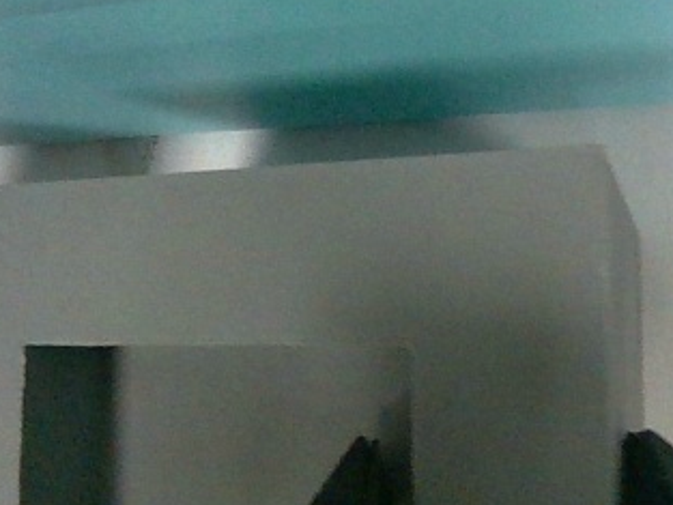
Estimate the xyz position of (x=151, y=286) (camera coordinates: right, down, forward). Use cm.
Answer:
(-2.2, 0.4, 10.3)

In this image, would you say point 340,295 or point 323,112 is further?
point 323,112

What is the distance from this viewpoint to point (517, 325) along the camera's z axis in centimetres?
8.4

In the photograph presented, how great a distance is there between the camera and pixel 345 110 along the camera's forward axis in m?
0.162

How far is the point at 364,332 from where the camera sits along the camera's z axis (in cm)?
9.0

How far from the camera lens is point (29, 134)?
0.633 ft

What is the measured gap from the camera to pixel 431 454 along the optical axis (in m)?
0.086

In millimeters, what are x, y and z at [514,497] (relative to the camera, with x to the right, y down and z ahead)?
(18, 24, 83)

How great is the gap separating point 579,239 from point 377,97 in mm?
73

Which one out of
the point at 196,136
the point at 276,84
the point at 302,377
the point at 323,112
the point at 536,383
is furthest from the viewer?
the point at 196,136

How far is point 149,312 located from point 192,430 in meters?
0.021

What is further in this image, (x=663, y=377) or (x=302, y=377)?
(x=663, y=377)

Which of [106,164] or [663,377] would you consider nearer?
[663,377]

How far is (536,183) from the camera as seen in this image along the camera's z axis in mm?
86

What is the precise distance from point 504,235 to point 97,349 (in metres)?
0.061

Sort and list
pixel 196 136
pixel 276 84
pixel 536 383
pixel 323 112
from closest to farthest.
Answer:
pixel 536 383 < pixel 276 84 < pixel 323 112 < pixel 196 136

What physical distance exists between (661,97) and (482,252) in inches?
3.34

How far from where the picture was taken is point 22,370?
0.109m

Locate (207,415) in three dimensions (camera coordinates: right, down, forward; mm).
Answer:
(-17, 22, 114)

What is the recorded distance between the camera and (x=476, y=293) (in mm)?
86

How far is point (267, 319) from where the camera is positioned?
0.318 feet
